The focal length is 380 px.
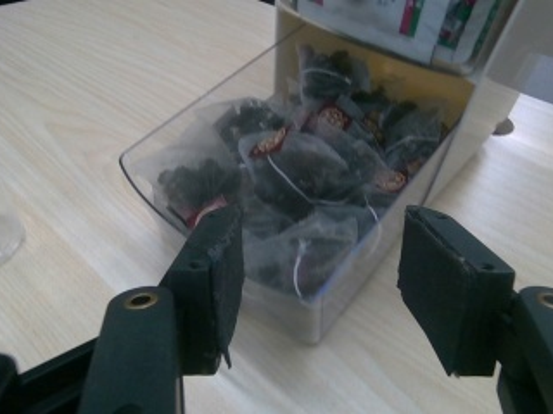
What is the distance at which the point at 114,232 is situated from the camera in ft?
0.753

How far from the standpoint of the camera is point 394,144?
211 millimetres

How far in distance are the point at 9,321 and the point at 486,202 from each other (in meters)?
0.297

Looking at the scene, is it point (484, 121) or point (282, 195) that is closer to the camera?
point (282, 195)

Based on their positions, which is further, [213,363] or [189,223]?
[189,223]

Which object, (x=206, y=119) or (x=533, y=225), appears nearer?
(x=206, y=119)

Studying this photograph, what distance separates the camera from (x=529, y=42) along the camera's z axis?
0.193 meters

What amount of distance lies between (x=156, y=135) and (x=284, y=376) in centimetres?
13.3

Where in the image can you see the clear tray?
(182, 147)

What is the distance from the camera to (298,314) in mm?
156

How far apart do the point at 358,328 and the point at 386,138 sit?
0.107m

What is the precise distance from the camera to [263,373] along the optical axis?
175 mm

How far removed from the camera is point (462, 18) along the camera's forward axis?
0.516ft

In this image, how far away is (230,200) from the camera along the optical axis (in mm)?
183

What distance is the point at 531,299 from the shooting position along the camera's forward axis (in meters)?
0.064

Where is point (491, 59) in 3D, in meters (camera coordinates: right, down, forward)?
(0.092, -0.063, 0.156)

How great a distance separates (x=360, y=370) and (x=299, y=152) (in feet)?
0.354

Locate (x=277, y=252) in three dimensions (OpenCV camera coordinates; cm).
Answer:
(0.0, 1.9, 15.2)
